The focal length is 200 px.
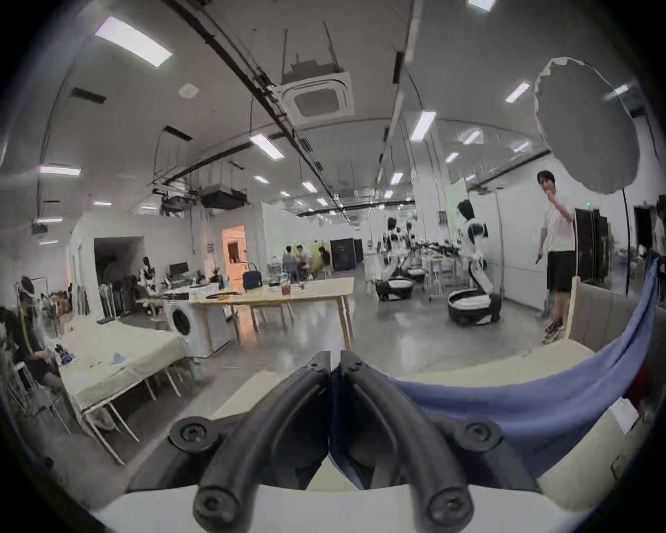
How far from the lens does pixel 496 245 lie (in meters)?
2.571

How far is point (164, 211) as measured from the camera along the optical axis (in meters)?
5.215

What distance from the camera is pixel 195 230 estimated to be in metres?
6.344

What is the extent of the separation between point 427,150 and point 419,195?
1517 millimetres

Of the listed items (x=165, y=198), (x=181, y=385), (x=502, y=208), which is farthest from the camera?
(x=165, y=198)

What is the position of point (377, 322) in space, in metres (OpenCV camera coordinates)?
(0.638, 0.805, 2.759)

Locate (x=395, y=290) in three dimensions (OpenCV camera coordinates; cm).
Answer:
(114.3, 42.0, 347.7)

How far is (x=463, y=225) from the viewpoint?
212.2cm

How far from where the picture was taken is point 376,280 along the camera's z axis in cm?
372.8

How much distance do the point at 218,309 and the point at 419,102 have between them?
6670mm

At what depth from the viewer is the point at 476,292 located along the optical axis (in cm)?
216.5

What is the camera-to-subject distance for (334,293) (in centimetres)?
164.6

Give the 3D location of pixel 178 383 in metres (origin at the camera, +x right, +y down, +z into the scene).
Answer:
(-1.536, 1.160, 1.330)

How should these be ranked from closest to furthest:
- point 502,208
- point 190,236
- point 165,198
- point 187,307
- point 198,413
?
point 198,413 → point 187,307 → point 502,208 → point 165,198 → point 190,236

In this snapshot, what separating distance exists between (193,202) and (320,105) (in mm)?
6276

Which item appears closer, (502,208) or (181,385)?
(181,385)

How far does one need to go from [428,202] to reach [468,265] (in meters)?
3.701

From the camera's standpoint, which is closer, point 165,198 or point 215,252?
point 165,198

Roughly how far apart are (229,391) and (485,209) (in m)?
4.401

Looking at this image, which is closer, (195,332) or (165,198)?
(195,332)

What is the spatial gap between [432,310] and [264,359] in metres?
2.480

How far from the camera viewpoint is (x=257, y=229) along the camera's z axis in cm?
664.2

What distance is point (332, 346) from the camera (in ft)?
7.234
